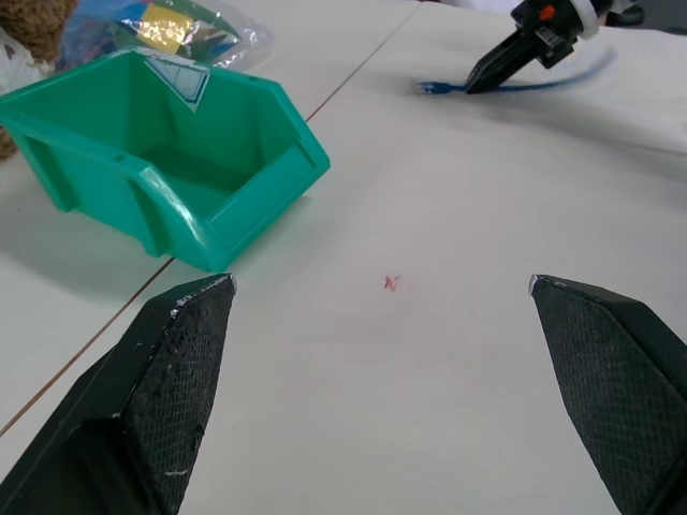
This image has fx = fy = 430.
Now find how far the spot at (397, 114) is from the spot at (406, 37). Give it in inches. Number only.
9.1
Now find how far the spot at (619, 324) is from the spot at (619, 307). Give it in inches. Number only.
0.2
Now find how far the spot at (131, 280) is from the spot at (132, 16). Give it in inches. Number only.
11.8
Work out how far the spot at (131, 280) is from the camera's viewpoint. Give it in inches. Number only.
9.9
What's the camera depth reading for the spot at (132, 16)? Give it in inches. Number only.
15.9
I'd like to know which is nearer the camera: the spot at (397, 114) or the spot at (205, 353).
spot at (205, 353)
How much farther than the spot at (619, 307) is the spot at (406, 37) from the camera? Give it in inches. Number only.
19.2
